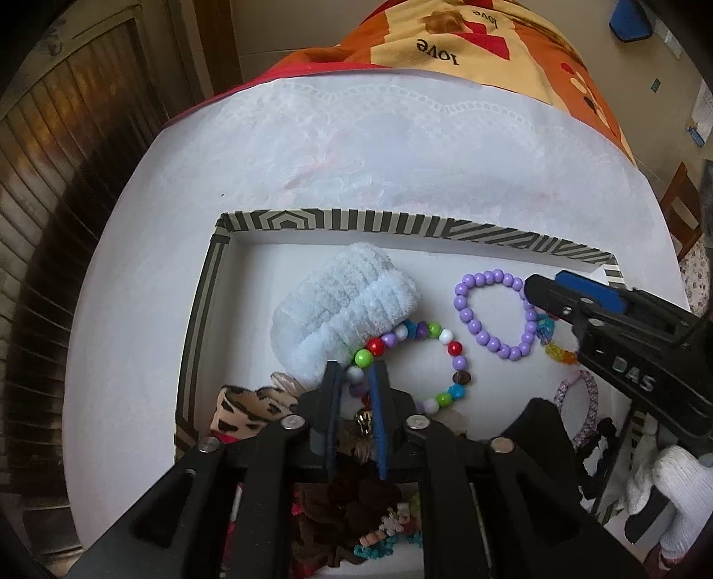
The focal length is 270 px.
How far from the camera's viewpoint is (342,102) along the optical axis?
20.3 cm

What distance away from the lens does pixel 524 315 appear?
0.577ft

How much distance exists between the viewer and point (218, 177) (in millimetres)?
202

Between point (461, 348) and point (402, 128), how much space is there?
188mm

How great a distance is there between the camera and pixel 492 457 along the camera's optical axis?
60 millimetres

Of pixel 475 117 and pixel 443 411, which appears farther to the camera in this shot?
pixel 475 117

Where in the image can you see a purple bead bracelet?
[485,339]

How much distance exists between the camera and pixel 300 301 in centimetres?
12.8

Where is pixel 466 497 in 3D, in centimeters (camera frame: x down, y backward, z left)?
(4.4, -4.6, -2.4)

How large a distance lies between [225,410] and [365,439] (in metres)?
0.070

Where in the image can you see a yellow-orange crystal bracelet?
[559,351]

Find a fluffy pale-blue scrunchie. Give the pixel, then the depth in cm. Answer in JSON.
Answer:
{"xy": [347, 307], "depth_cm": 12.9}

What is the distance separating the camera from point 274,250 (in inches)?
7.14

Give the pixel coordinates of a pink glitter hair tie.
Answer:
[583, 400]

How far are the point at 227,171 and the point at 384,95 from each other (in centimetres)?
16.0

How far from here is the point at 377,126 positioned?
205 mm

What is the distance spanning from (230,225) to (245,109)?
14.4 centimetres

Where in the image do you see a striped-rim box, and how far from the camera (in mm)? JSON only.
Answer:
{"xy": [338, 221], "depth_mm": 164}

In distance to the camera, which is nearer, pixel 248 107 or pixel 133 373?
pixel 133 373

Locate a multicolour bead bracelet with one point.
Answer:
(450,347)

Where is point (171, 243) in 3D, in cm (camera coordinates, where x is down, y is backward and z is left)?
(-4.4, -18.0, 14.9)

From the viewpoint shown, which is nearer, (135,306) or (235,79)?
(135,306)

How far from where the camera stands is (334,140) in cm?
20.4
